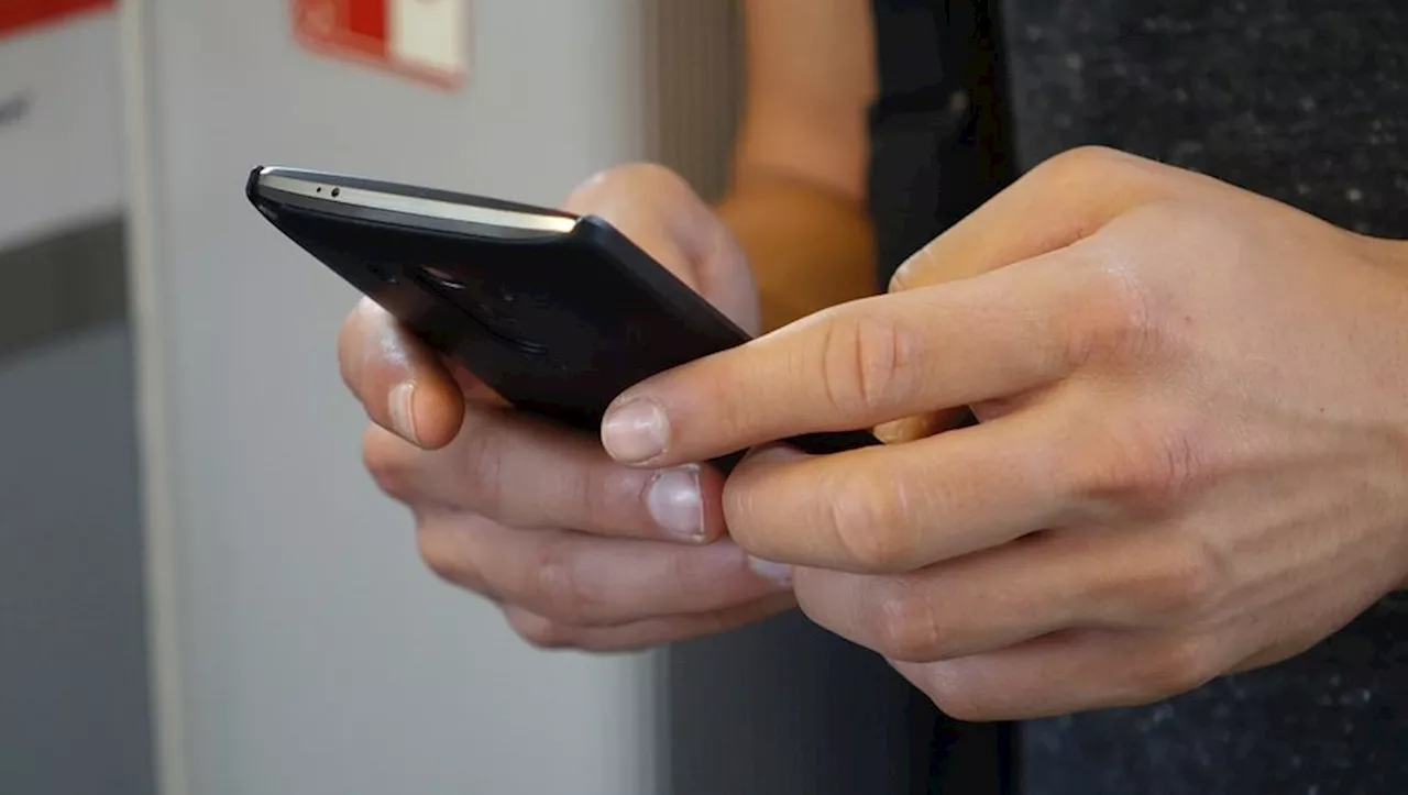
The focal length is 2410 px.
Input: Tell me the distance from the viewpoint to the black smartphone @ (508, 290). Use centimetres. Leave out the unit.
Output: 45.6
